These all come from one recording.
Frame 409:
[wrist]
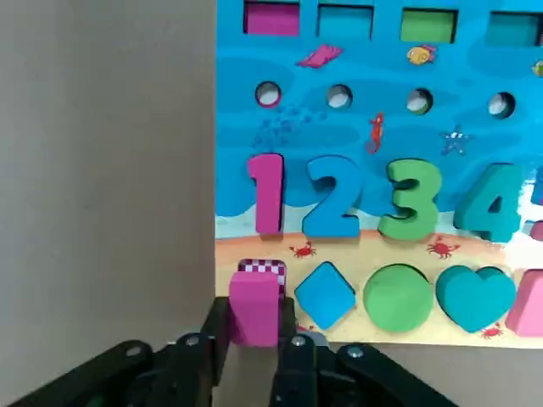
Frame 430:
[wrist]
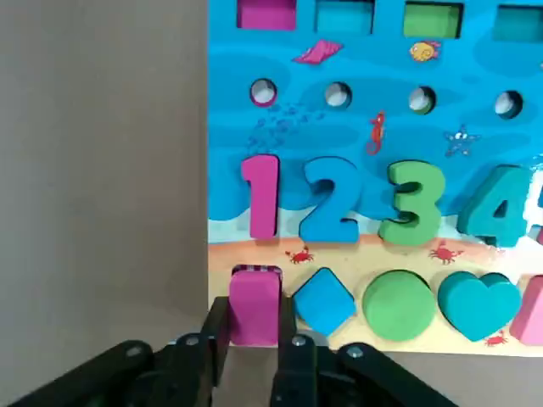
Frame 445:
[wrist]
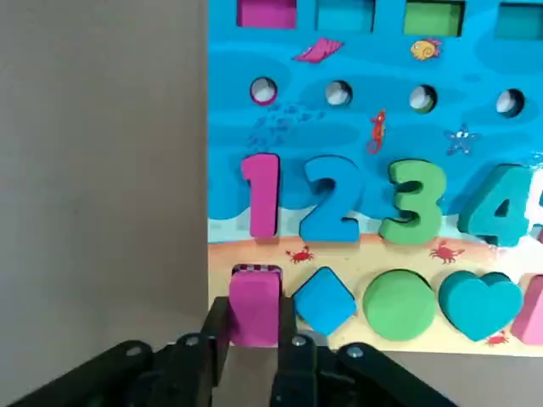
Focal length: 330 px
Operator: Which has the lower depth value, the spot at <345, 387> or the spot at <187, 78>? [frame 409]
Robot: The spot at <345, 387>.
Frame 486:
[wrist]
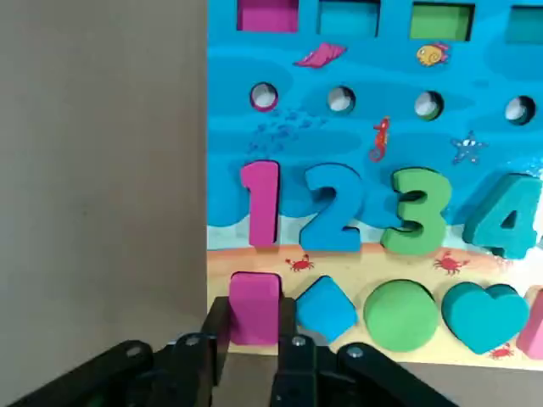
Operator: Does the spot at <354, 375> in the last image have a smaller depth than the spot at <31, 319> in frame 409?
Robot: Yes.
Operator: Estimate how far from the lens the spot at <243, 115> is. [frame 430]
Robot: 14.2 centimeters.
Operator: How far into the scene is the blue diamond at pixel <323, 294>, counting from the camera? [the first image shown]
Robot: 16.1 centimeters.
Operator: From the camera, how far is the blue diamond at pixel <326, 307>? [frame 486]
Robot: 15.2 centimeters.
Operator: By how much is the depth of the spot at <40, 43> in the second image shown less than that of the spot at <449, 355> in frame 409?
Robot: 3.3 centimeters.
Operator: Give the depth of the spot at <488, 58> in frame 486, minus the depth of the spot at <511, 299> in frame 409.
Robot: -2.9 centimeters.
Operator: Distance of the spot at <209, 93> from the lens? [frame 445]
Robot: 14.0 centimeters.
